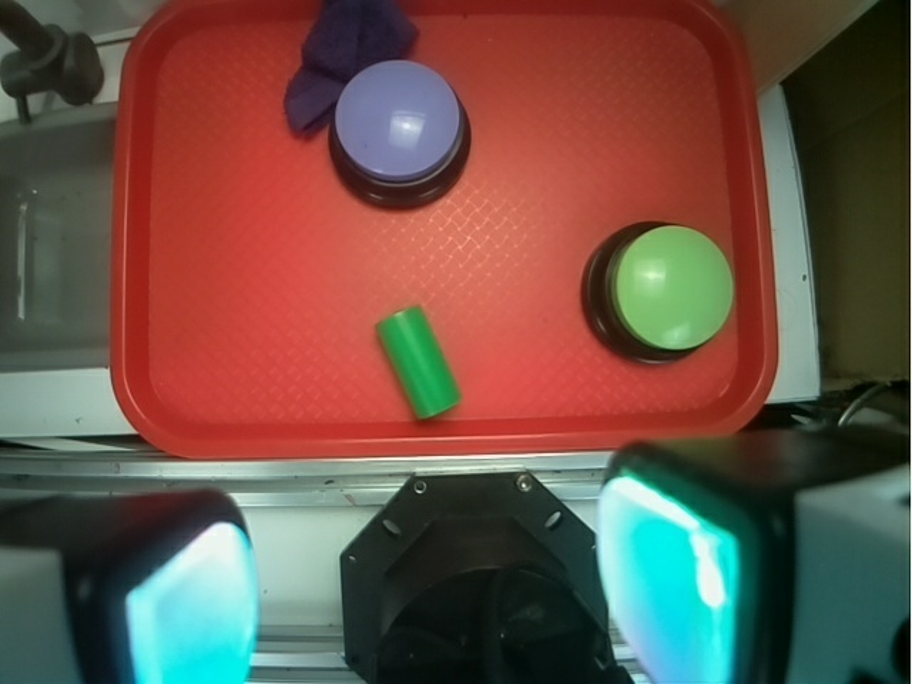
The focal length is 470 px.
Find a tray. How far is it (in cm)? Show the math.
Pixel: (214, 284)
Endpoints: (113, 230), (768, 230)
Span in pixels = 768 − 113 = 655 px
True span ≈ 40.9 cm
Depth = focal length × true span / span in pixels = 470 × 40.9 / 655 = 29.3 cm
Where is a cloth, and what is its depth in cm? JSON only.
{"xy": [335, 56], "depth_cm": 27.6}
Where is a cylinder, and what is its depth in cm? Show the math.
Pixel: (416, 362)
Endpoints: (396, 314), (442, 414)
Span in pixels = √((442 − 396)² + (414 − 314)²) = 110 px
True span ≈ 6.3 cm
Depth = focal length × true span / span in pixels = 470 × 6.3 / 110 = 26.9 cm
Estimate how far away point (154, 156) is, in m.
0.293
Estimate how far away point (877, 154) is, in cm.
25.9
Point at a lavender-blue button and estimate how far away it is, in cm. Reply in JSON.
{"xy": [399, 128], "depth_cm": 25.6}
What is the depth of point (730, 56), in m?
0.293
